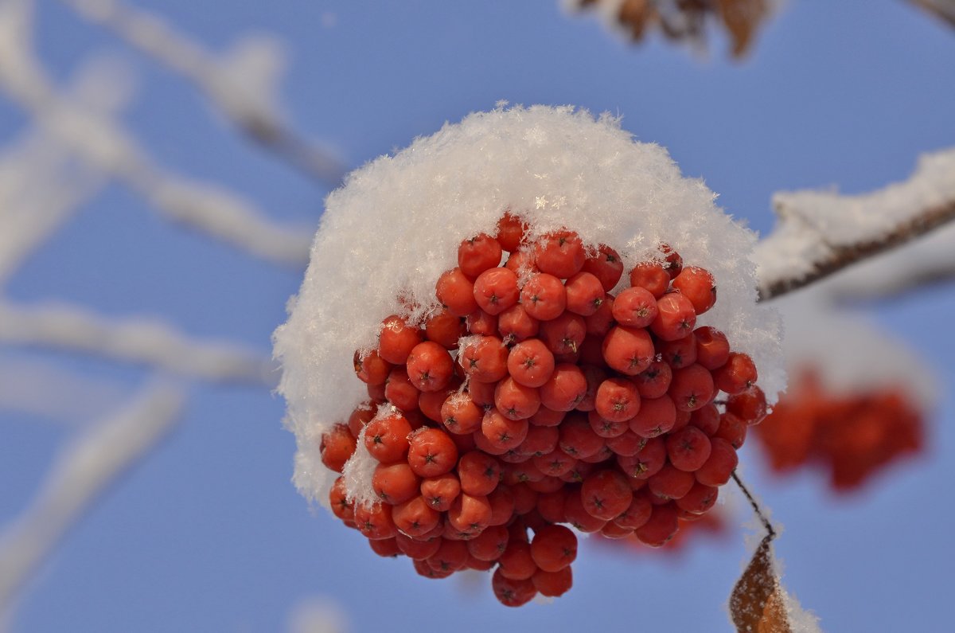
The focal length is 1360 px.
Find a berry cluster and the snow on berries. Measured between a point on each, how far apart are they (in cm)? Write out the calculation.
Berry cluster: at (543, 412), depth ~ 24.6 cm
Snow on berries: at (524, 347), depth ~ 23.8 cm
Gap across the image ~ 1.3 cm
Depth gap = 24.6 - 23.8 = 0.8 cm
Distance = sqrt(gap across the image**2 + depth gap**2) = sqrt(1.3**2 + 0.8**2) = 1.5 cm
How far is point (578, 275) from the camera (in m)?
0.240
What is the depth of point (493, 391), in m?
0.244
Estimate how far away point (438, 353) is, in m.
0.246
